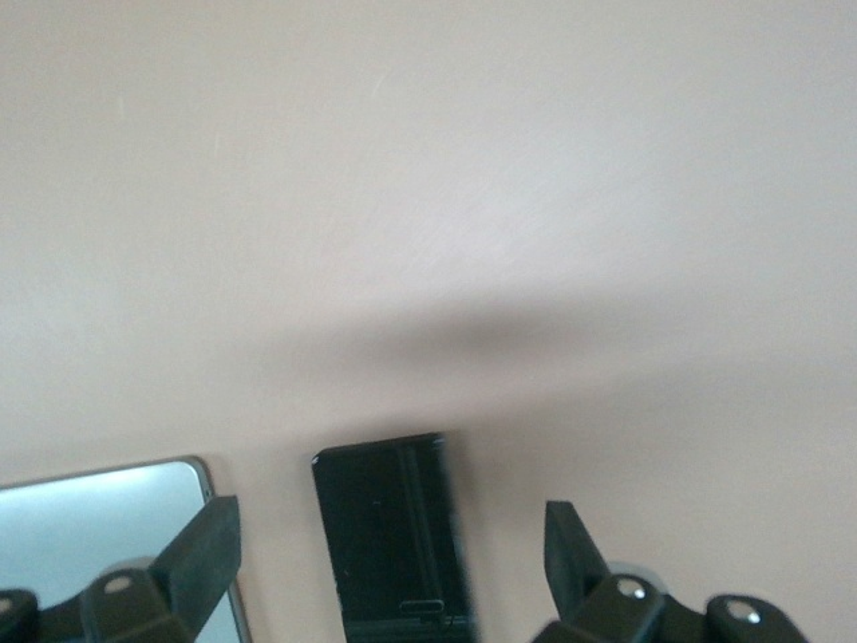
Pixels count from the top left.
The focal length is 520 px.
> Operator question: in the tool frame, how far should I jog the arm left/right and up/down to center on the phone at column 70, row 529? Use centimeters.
It's 19.7 cm left and 7.4 cm down.
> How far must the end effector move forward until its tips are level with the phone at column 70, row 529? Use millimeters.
The phone at column 70, row 529: 127 mm.
